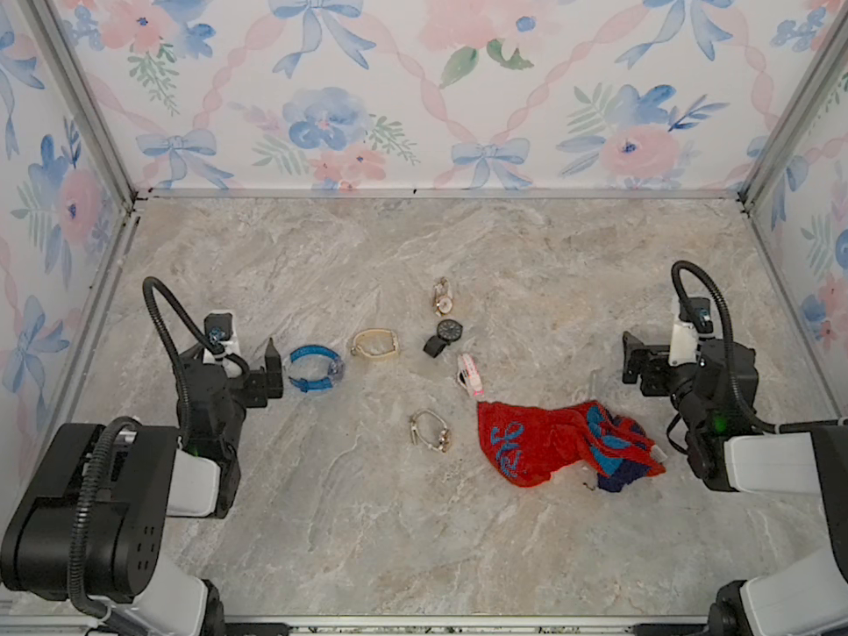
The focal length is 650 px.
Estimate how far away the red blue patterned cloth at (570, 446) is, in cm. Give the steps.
Real span ≈ 23.3 cm
Edges: (481, 446), (658, 446)
Span in the image = 658 - 481 = 177 px
Distance = focal length · real span / span in the image = 650 · 23.3 / 177 = 85.6 cm
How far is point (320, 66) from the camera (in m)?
1.068
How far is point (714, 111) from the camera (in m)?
1.135
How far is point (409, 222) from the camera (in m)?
1.202
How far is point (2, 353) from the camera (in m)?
0.897
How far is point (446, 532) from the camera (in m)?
0.852
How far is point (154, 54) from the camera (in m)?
1.049
